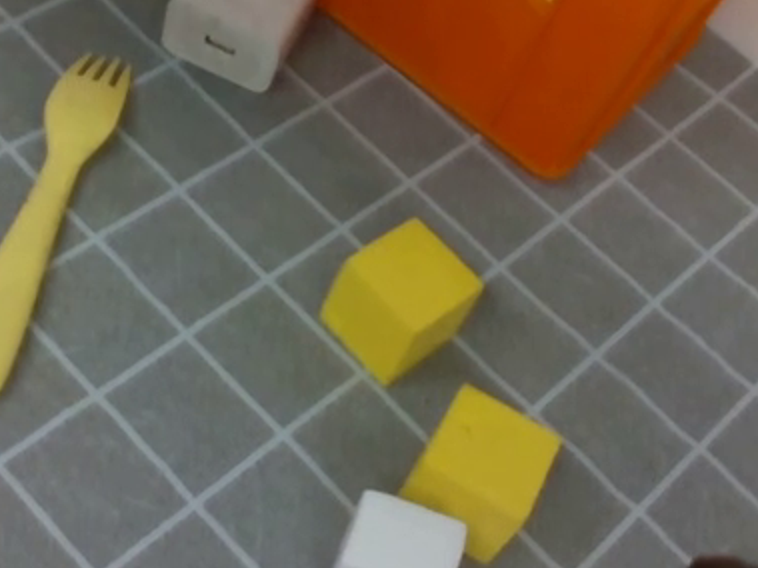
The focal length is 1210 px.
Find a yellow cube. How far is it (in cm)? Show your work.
Pixel: (403, 295)
Edge pixels: (349, 348), (449, 248)
Size in the image = √((449 - 349)² + (348 - 248)²) = 141 px
Real size ≈ 4.9 cm
Depth = focal length · real size / size in the image = 1210 · 4.9 / 141 = 42.0 cm
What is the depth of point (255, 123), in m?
0.47
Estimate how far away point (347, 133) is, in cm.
48.2
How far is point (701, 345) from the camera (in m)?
0.47
